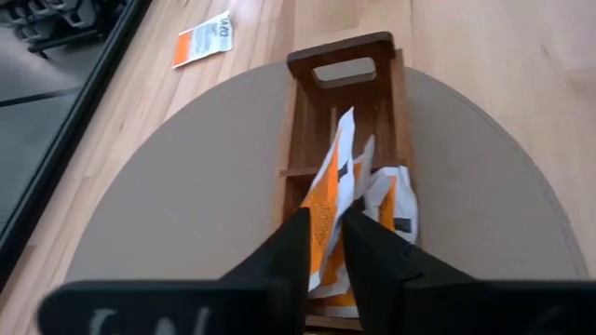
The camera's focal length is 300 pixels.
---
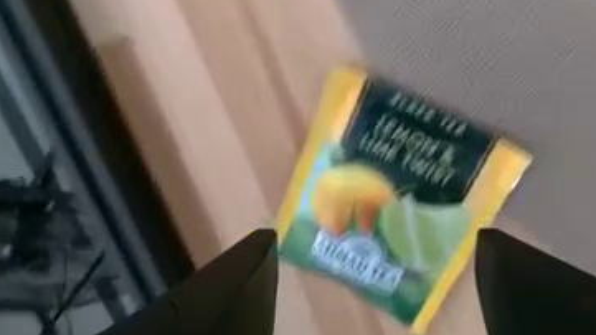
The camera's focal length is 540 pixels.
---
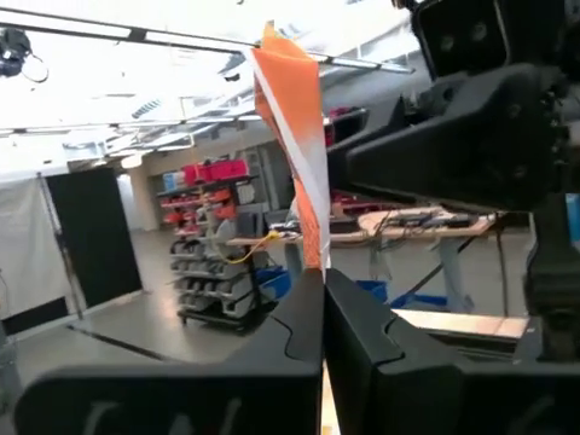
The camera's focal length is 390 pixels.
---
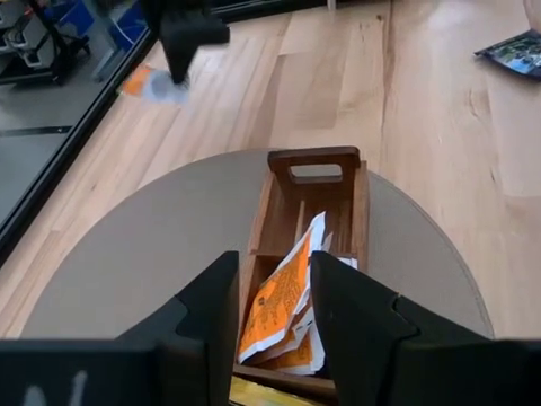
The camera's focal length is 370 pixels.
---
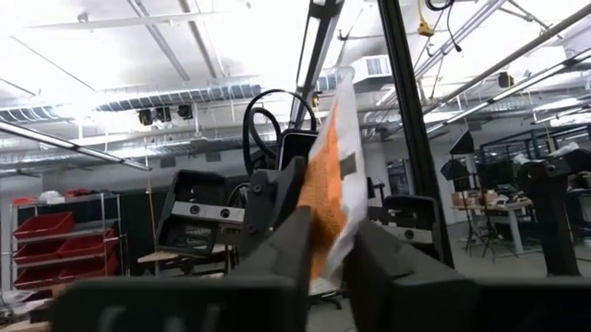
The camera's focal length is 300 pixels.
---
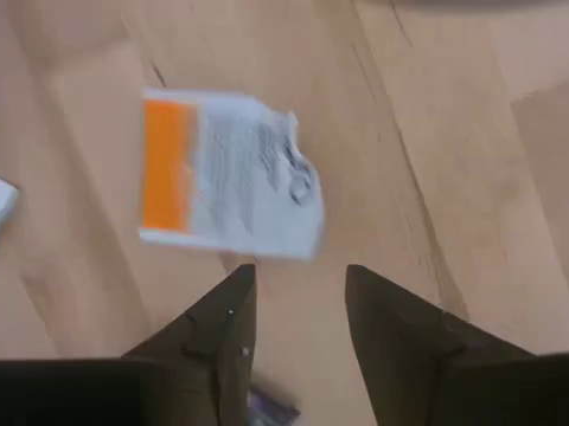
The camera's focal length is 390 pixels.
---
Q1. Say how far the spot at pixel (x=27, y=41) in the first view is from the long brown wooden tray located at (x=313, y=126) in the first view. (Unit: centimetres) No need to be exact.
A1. 351 centimeters

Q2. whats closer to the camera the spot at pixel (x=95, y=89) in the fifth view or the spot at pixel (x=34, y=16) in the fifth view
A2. the spot at pixel (x=34, y=16) in the fifth view

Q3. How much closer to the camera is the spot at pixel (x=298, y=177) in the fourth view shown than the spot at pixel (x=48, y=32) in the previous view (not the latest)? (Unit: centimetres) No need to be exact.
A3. 270 centimeters

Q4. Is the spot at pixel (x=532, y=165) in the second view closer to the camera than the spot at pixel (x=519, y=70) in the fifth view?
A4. yes

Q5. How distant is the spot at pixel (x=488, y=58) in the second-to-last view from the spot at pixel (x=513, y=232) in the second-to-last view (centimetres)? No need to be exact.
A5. 253 centimeters

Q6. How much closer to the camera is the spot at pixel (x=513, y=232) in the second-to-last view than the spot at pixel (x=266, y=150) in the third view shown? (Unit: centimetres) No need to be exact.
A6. 109 centimeters

